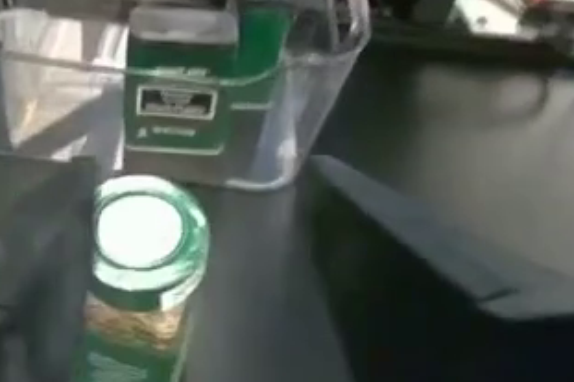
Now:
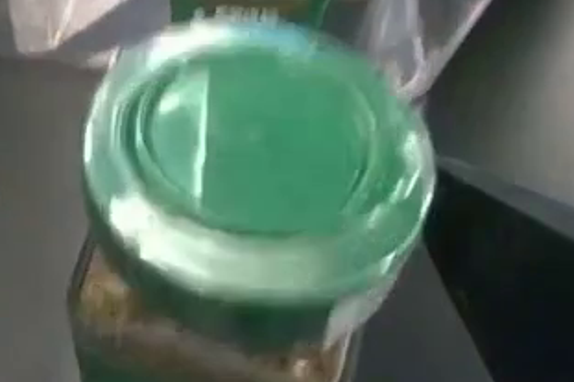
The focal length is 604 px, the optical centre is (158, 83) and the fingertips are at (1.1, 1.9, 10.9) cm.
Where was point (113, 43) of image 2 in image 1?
[85, 132]
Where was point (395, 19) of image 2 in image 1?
[270, 136]
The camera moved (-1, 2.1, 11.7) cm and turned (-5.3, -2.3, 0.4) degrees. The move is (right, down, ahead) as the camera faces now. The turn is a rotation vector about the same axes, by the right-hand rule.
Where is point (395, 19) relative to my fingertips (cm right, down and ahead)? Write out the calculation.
Match in image 1: (270, 136)
Lens distortion: small
Corrected for the turn = (270, 136) rotated by (5.3, 2.3, -0.4) degrees = (295, 79)
Parallax in x = 295 − 395 = -100 px
Pixels from centre = 295 − 158 = 137 px
Depth = (focal length × move right − pixels from centre × move ahead) ÷ parallax = (604 × (-1) − 137 × 11.7) ÷ (-100) = (-604 − 1602.9) ÷ (-100) = -2206.9 ÷ (-100) = 22.1 cm
Right of the camera = (x − centre x) × depth ÷ focal length = (395 − 158) × 22.1 ÷ 604 = 8.7 cm
Down from the camera = (y − centre y) × depth ÷ focal length = (19 − 83) × 22.1 ÷ 604 = -2.3 cm
From the fingertips = (right, down, depth) − fingertips = (8.7, -2.3, 22.1) − (1.1, 1.9, 10.9) = (7.6, -4.2, 11.2) cm
Between the fingers? no
